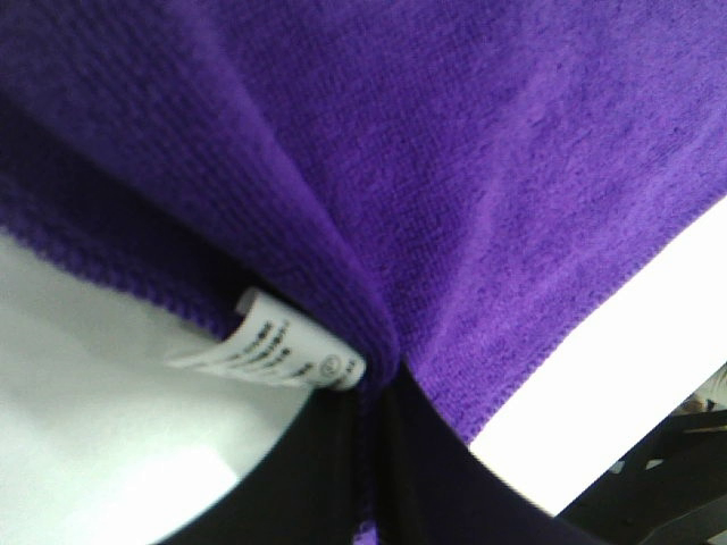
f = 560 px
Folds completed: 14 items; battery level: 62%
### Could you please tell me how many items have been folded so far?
14 items

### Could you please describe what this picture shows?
A close-up of purple fabric bunched together at dark gripper fingers, with a white printed label sticking out, above a pale surface.

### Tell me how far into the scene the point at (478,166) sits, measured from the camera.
Approx. 121 millimetres

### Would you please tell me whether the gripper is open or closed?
It appears to be closed, pinching the fabric.

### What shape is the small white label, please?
A curled strip with a rounded end

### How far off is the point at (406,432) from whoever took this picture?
Approx. 86 millimetres

